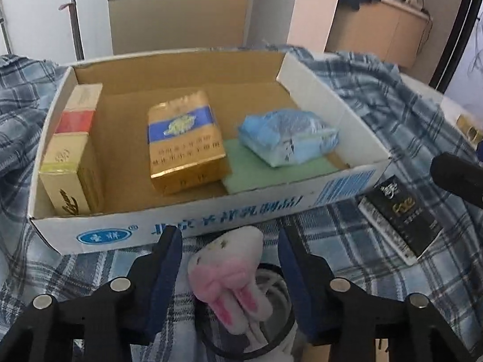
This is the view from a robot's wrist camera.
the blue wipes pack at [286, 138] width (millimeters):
42
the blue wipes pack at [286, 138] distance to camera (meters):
0.194
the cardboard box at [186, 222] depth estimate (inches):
5.6
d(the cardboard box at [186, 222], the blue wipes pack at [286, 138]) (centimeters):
9.6
